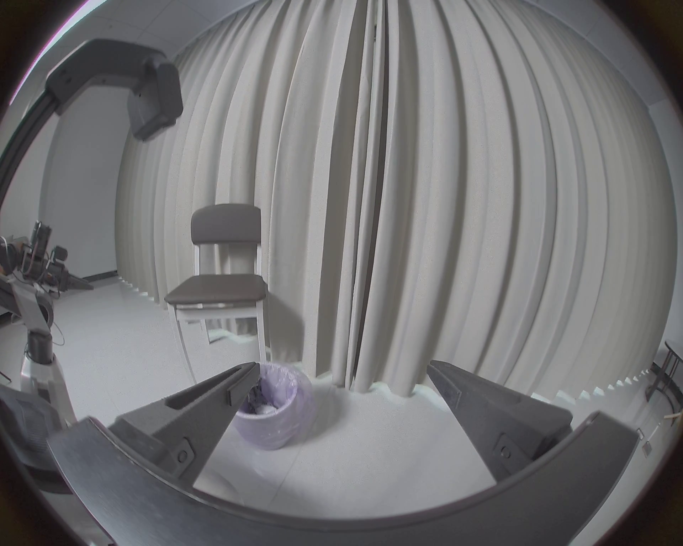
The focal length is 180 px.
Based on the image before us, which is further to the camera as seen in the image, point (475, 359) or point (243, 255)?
point (243, 255)

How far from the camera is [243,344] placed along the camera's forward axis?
0.990 meters

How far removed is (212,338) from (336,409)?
869 millimetres

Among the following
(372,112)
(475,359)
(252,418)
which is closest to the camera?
(252,418)

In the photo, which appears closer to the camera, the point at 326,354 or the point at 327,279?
the point at 327,279

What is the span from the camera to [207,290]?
59.2cm

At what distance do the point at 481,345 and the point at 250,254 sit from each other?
1.192 metres

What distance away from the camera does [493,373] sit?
569 millimetres

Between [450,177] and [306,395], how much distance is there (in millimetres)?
835

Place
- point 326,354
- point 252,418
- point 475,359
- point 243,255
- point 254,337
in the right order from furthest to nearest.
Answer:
point 254,337 → point 243,255 → point 326,354 → point 475,359 → point 252,418

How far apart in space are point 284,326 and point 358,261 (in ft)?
1.578

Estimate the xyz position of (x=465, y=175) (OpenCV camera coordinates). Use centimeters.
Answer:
(44.4, -35.1, 53.0)

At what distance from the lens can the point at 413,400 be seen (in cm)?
70.9

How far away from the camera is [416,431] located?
0.550 meters

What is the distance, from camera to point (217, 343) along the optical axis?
94.3cm

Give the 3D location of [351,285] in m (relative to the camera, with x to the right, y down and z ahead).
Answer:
(0.038, 0.041, 0.647)

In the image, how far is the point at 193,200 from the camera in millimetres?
829

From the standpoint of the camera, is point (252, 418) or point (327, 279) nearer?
point (252, 418)

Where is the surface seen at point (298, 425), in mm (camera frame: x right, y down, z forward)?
(-127, 464, 458)

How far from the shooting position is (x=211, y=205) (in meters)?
0.779

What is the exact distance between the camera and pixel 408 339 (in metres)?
0.665

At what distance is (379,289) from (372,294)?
28mm

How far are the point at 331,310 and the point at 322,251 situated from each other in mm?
256
